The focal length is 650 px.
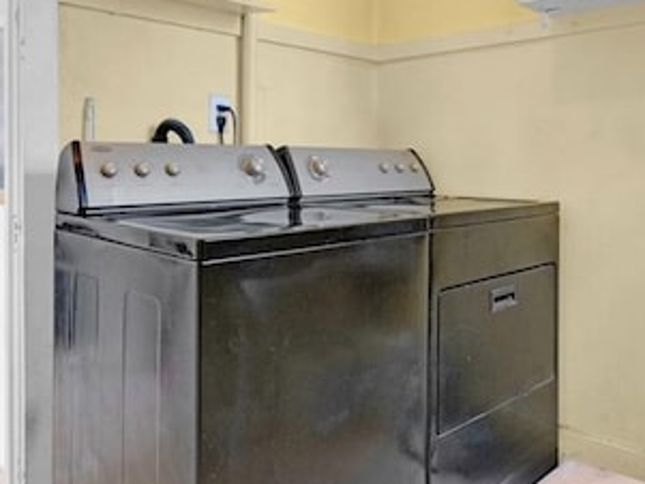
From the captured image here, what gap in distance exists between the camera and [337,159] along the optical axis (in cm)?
219

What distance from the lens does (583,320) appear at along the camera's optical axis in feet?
7.71

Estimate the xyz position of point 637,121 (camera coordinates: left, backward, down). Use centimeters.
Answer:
(-105, -216, -41)

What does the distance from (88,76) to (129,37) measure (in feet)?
0.63

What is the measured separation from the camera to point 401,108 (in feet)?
9.18

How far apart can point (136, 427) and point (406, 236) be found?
766 millimetres

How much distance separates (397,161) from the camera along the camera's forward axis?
248 centimetres

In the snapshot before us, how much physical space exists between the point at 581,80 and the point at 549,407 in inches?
45.4

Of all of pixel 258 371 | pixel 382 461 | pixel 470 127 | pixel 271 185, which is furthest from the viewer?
pixel 470 127

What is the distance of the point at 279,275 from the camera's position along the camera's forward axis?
1345mm

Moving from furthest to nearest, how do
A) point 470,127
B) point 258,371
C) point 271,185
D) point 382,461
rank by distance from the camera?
point 470,127, point 271,185, point 382,461, point 258,371

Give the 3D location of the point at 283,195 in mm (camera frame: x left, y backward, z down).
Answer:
(120, -1993, -146)

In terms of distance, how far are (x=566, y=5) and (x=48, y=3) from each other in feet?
5.37

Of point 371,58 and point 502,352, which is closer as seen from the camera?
point 502,352

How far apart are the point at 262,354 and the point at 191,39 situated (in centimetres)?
125

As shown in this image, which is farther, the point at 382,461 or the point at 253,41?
the point at 253,41

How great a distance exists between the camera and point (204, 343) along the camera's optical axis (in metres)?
1.22

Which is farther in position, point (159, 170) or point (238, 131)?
point (238, 131)

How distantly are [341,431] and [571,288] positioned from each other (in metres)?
1.23

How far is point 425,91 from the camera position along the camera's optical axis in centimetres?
270

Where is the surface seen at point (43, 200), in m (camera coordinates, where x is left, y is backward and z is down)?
(0.75, -1.74, -0.12)

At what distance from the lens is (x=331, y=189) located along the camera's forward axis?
211cm

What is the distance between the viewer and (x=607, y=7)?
216 cm
